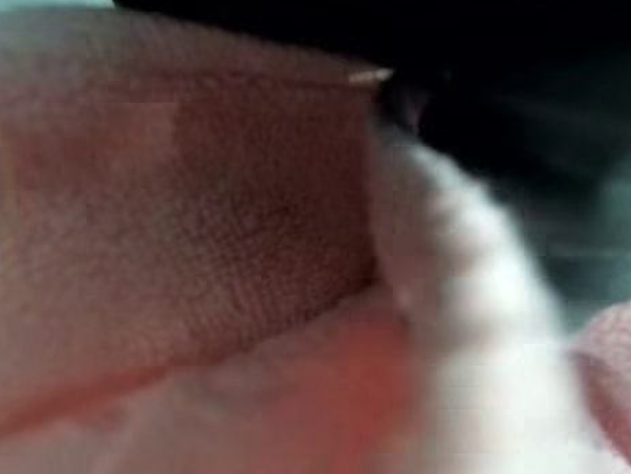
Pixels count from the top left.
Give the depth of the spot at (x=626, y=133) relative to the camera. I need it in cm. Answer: 6.6
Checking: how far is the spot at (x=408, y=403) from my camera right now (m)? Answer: 0.084
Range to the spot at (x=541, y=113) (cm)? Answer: 6.9
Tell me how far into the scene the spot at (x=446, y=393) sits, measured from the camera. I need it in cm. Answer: 8.2
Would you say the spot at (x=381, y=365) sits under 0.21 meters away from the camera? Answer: Yes.
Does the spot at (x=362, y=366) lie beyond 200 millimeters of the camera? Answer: No.
